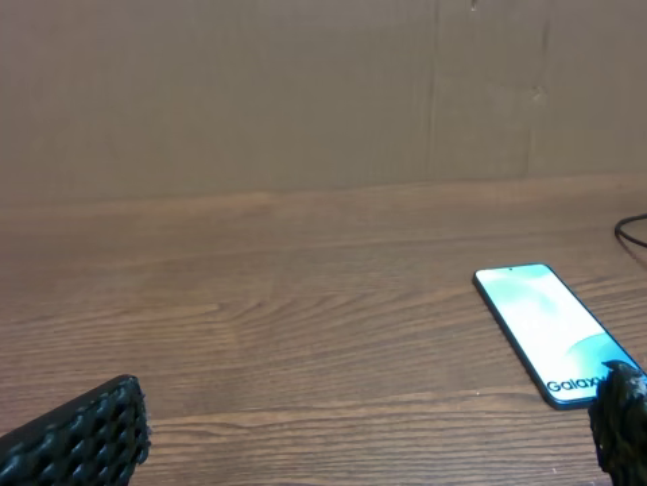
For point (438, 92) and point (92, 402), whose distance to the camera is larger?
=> Point (438, 92) is more distant.
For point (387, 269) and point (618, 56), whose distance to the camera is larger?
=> Point (618, 56) is more distant.
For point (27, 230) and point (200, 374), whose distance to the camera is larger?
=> Point (27, 230) is more distant.
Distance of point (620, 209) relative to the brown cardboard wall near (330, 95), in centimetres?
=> Best guess: 38.9 cm.
